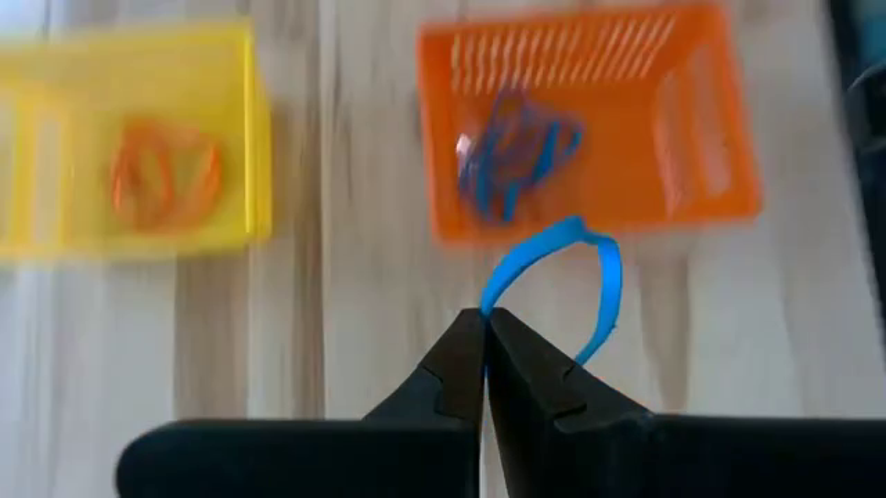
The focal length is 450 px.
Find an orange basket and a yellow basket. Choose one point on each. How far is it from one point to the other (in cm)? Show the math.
Orange basket: pixel (629, 68), depth ≈ 25.2 cm
Yellow basket: pixel (170, 76), depth ≈ 24.7 cm
Gap across the image ≈ 25.6 cm
Depth gap = 25.2 - 24.7 = 0.5 cm
Straight-line distance = √(gap across the image² + depth gap²) = √(25.6² + 0.5²) = 25.6 cm
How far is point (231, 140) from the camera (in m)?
0.27
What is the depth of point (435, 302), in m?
0.26
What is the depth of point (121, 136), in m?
0.27
